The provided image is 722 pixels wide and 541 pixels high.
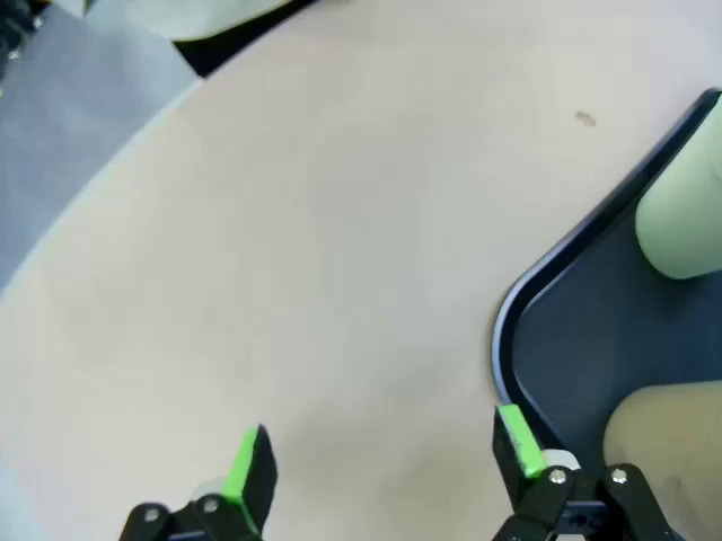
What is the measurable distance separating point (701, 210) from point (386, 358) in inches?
7.63

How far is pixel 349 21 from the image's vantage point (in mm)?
299

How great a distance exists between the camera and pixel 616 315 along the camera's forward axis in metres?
0.22

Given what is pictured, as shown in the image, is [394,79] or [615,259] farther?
[394,79]

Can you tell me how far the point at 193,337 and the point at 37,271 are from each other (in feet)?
0.69

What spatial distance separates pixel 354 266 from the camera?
0.839 ft

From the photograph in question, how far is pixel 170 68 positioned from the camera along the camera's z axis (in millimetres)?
1460

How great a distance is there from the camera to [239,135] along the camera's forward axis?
29.2 centimetres

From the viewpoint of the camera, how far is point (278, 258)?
0.873ft

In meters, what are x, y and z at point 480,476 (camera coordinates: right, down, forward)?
(0.071, 0.118, 0.217)

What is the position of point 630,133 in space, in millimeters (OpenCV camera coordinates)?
(194, -104, 239)

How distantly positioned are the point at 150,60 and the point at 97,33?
2.225 ft

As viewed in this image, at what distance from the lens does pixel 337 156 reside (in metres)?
0.27

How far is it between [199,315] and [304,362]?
0.274ft

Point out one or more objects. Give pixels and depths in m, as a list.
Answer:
- mint cup [684,220]: 0.165 m
- tan cup [665,434]: 0.144 m

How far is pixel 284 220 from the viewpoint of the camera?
27.1 cm

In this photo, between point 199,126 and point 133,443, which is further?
point 199,126
